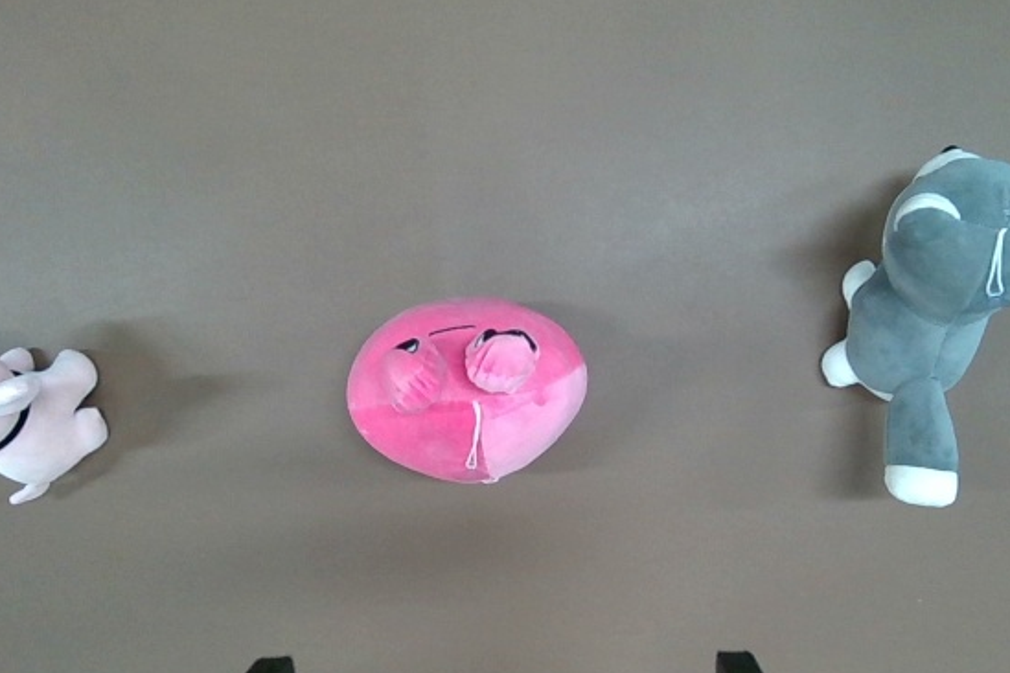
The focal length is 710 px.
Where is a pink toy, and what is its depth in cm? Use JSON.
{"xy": [462, 387], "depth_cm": 49.5}
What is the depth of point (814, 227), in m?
0.627
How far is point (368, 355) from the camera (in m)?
0.539
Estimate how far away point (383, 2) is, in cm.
60.9
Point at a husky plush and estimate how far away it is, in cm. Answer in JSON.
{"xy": [977, 230], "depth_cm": 48.1}
